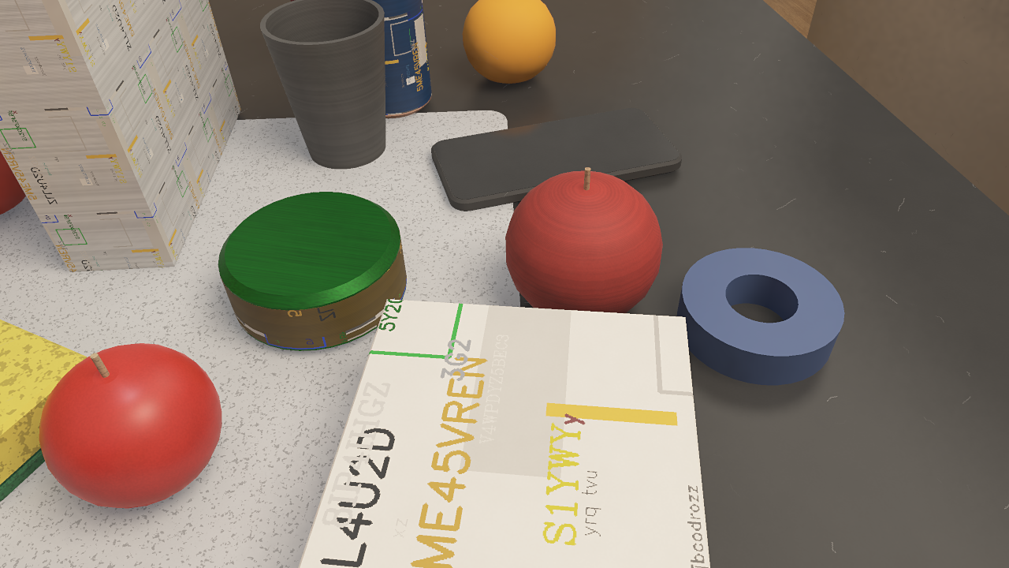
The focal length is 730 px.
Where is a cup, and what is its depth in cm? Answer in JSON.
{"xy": [333, 76], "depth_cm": 40.1}
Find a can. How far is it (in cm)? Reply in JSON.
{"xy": [313, 270], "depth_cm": 32.8}
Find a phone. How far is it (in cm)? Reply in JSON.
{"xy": [549, 154], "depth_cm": 44.2}
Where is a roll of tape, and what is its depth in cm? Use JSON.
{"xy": [755, 341], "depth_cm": 31.3}
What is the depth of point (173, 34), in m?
0.399
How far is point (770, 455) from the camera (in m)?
0.293
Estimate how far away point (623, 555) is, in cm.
21.6
